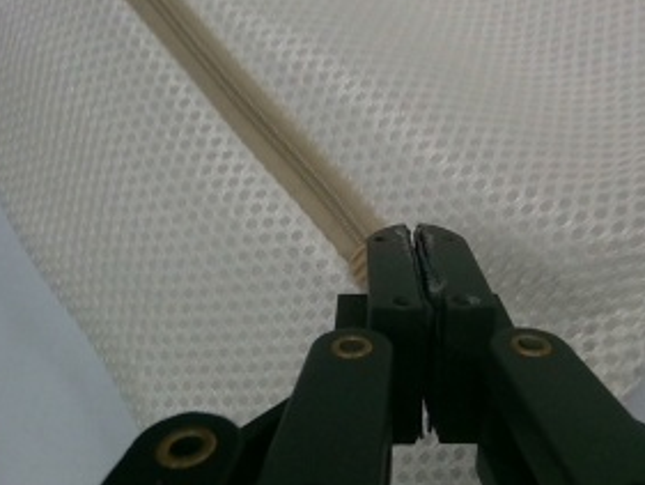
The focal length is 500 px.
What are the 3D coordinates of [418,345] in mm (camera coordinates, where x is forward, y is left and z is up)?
(73, -15, -16)

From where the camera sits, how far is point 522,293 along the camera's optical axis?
0.095 metres

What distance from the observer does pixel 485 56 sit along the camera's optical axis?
15.3 centimetres

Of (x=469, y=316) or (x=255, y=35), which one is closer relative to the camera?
(x=469, y=316)

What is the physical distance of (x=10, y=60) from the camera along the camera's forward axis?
0.176 meters

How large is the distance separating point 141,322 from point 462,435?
0.268 feet

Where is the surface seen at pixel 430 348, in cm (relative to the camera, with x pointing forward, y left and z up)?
(7.5, -1.7, -1.6)

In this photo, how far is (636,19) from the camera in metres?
0.139

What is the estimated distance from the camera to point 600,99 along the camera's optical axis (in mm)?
127

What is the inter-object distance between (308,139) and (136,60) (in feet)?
0.205

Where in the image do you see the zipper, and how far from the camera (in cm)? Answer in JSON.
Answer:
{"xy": [242, 104], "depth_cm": 13.6}

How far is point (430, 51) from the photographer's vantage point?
149 millimetres

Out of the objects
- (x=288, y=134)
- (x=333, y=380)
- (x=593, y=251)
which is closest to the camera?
(x=333, y=380)

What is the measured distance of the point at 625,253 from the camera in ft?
0.298

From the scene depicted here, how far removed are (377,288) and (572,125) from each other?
0.078 metres

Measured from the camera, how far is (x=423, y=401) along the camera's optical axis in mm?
76

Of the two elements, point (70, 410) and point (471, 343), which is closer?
point (471, 343)
